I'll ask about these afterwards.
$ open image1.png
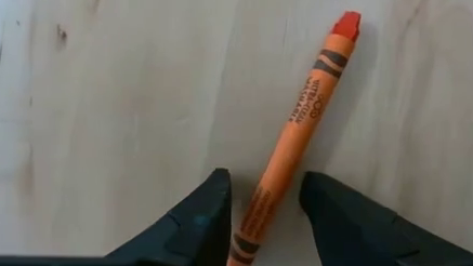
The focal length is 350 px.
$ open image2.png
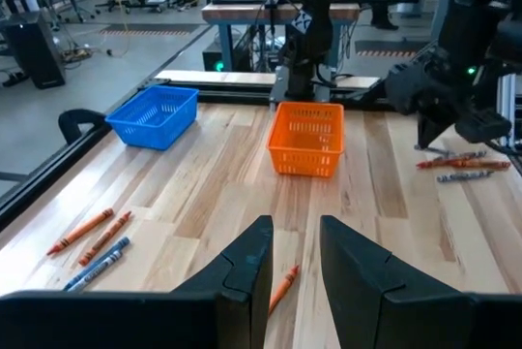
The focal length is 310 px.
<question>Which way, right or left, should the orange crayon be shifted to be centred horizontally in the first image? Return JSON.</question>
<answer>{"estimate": "left"}</answer>
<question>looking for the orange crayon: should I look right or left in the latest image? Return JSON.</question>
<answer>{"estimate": "left"}</answer>
